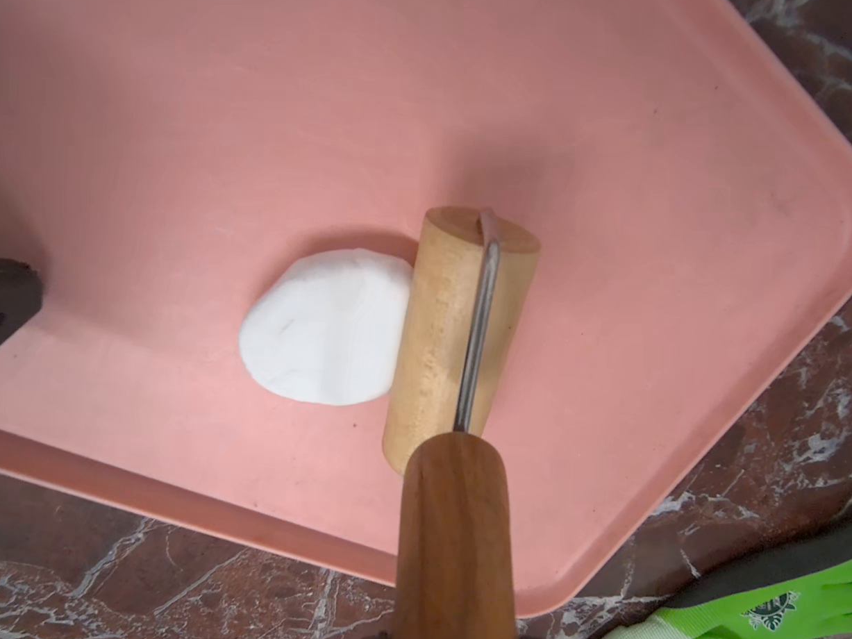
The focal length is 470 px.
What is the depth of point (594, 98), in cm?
16.9
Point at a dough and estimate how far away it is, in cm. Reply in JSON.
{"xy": [318, 339], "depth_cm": 18.3}
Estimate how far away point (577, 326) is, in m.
0.212
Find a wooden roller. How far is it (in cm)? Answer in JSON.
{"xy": [424, 392], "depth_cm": 16.3}
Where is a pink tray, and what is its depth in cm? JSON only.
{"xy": [155, 131], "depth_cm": 15.4}
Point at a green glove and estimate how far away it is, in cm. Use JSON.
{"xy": [827, 585], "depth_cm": 32.0}
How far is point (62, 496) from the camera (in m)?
0.218
